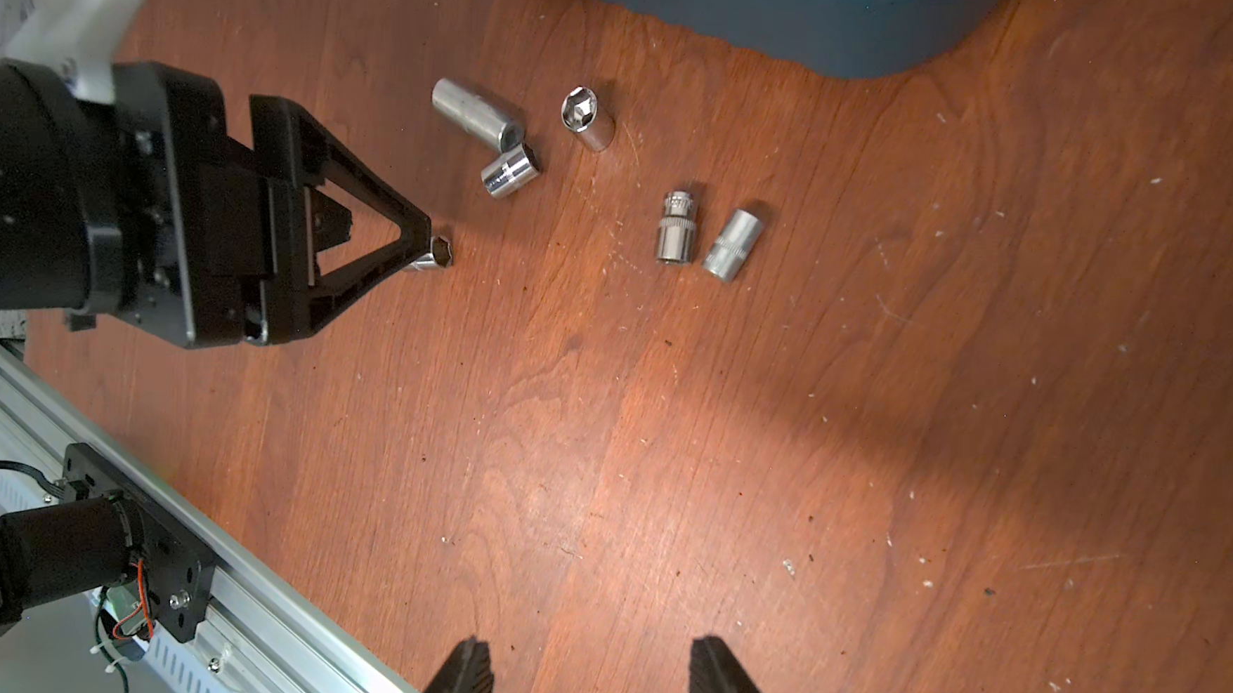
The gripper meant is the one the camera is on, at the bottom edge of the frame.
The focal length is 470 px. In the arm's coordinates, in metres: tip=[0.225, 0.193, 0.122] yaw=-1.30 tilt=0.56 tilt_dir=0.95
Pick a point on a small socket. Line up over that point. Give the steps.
Small socket: at (679, 203)
Spot straight below the gripper: (699, 521)
Gap right in the image ≈ -0.007 m
Gap up in the image ≈ 0.120 m
Image right, in the arm's axes = (cos(yaw), sin(yaw)) = (cos(-1.30), sin(-1.30)) = (0.267, -0.964)
Image up, in the arm's axes = (-sin(yaw), cos(yaw)) = (0.964, 0.267)
Move = gap right · image right + gap up · image up = -0.007 · (0.267, -0.964) + 0.120 · (0.964, 0.267) = (0.114, 0.039) m
Goal = tip + move = (0.225, 0.193) + (0.114, 0.039) = (0.339, 0.232) m
Length of the move = √(0.114² + 0.039²) = 0.120 m
Already lined up (within 0.02 m)? 0.120 ≥ 0.02, so no
